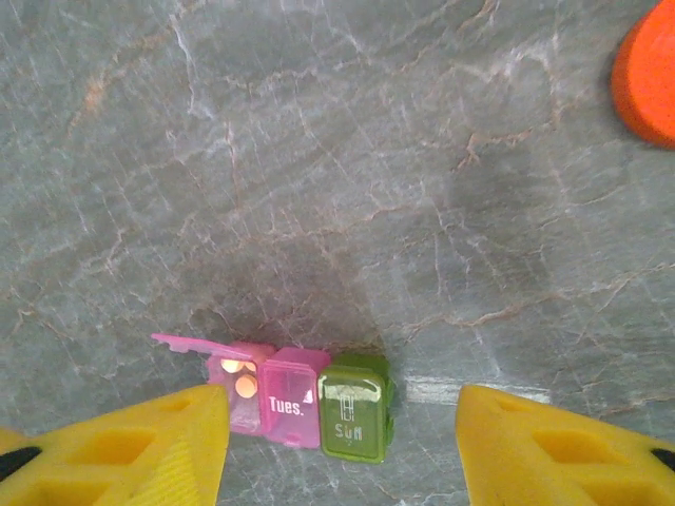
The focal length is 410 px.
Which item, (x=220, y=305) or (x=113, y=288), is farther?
(x=113, y=288)

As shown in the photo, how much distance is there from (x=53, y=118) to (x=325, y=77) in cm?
16.1

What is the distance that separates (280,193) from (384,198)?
0.05 meters

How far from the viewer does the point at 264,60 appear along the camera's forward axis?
181mm

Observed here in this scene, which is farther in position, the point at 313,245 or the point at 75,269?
the point at 75,269

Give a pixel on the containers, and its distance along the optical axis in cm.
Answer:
(317,405), 17.7 cm

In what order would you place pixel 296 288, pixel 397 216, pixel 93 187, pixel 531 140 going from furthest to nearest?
pixel 93 187, pixel 296 288, pixel 397 216, pixel 531 140

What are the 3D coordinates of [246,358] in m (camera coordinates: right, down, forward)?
(-0.043, 0.049, 0.184)

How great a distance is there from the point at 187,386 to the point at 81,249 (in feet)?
0.33

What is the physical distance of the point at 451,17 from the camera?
0.15 m

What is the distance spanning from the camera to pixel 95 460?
68 millimetres

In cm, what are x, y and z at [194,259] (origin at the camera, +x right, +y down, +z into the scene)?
(-7.6, 0.5, 21.2)

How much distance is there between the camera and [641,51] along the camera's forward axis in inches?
4.88

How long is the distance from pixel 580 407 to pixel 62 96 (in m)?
0.29

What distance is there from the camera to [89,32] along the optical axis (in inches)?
8.19

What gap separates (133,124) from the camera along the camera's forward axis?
0.21 m

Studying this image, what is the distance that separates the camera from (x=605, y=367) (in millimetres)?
159

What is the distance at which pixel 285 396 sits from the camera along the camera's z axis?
7.16 inches

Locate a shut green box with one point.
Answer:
(353,416)
